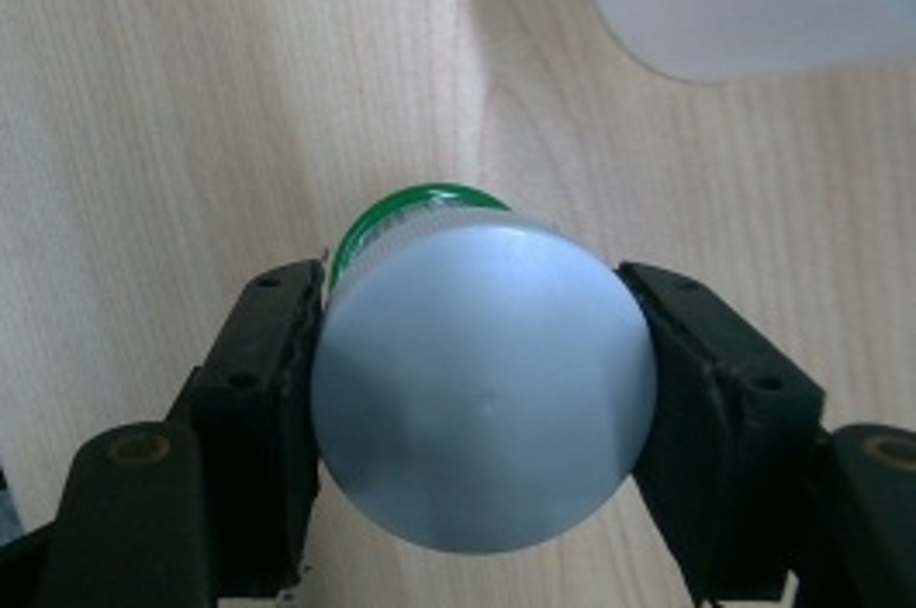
Looking at the small bottle, how wide is it? Measure in millimetres.

38 millimetres.

